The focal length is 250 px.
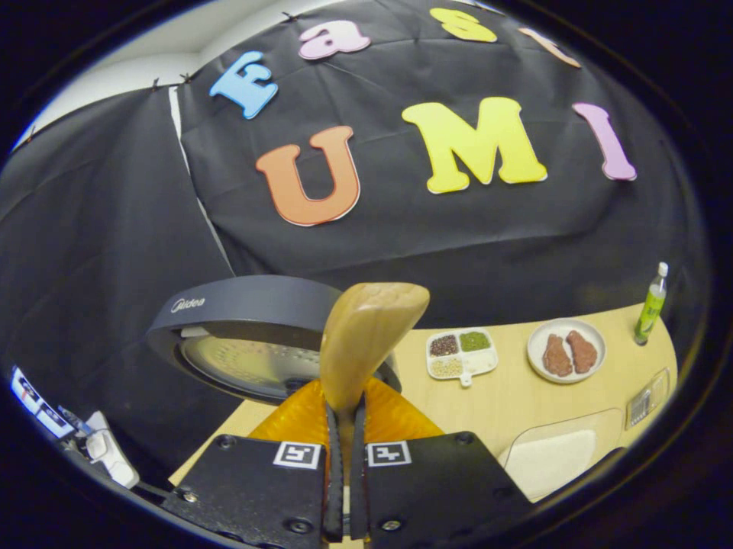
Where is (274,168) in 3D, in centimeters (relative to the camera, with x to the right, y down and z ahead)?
(-26.5, -36.1, 63.0)

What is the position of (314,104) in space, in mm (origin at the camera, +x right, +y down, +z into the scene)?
(-129, -557, 525)

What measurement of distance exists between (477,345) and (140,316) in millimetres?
1083

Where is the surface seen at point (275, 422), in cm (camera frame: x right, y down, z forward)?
(-3.7, 7.1, 8.1)

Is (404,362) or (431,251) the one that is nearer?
(404,362)

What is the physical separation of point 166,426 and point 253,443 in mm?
1126

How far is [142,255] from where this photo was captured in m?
0.52

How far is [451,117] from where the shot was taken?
50.6 centimetres

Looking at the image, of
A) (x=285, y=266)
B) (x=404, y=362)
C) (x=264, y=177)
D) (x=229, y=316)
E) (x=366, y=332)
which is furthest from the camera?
(x=285, y=266)

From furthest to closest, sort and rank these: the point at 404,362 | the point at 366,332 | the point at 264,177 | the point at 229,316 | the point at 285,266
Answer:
the point at 285,266 → the point at 264,177 → the point at 404,362 → the point at 229,316 → the point at 366,332

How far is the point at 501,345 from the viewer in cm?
51.8

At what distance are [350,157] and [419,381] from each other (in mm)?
664

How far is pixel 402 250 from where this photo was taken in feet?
2.27

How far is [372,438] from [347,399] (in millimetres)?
30

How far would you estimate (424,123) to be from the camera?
0.53 m

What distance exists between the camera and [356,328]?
8.6 centimetres

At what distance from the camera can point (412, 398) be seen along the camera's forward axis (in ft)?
1.50

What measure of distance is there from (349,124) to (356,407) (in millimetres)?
707

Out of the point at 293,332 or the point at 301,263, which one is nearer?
the point at 293,332

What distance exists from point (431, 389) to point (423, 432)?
0.46 metres

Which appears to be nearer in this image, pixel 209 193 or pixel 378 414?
pixel 378 414

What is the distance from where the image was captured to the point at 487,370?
454 millimetres

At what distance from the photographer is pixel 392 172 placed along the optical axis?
1.998 ft
